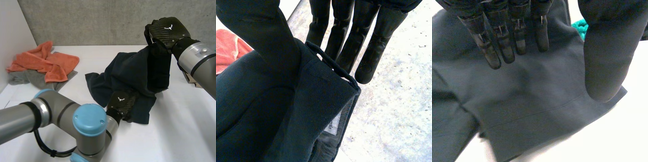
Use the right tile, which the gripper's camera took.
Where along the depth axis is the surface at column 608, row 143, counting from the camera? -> 22.0cm.
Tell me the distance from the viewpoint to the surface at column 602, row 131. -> About 23.6cm from the camera.
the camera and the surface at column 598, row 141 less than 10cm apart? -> No
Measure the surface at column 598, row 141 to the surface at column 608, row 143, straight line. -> Approximately 1.5cm.
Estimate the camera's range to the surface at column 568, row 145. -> Around 23.2cm.
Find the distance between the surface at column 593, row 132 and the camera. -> Looks like 23.8cm.
